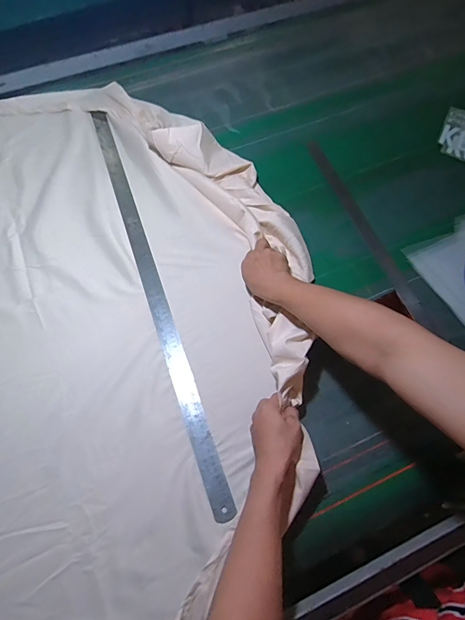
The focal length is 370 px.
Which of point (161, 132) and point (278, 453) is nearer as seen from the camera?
point (278, 453)

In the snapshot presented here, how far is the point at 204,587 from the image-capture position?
1.701 feet

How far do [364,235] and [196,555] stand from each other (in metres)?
0.638

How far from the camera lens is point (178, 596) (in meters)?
0.513

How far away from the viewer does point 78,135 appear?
87.5 cm

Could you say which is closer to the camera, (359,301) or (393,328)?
(393,328)

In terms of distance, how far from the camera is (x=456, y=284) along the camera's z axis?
711 mm

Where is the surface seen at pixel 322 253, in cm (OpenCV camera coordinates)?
(18.6, -11.6, 76.2)

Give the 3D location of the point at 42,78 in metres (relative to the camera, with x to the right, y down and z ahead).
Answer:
(-0.509, -0.618, 0.987)

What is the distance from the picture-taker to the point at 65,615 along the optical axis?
0.511 metres

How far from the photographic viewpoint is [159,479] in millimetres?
581

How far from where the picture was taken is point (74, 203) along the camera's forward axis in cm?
79.6

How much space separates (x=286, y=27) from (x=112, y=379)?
3.720 ft

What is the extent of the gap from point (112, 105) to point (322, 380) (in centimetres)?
81.1

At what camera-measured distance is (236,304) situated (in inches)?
27.14

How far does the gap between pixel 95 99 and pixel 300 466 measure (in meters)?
0.946

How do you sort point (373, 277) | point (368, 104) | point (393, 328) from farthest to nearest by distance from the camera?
point (368, 104), point (373, 277), point (393, 328)

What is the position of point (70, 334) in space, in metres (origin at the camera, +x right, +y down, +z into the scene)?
(-0.298, 0.046, 0.678)

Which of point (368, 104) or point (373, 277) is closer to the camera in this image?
point (373, 277)

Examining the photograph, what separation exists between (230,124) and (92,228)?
1.360ft

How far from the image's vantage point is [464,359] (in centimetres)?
37.9

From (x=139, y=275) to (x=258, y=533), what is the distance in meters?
0.491

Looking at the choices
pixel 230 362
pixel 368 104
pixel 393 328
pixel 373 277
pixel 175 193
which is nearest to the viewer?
pixel 393 328
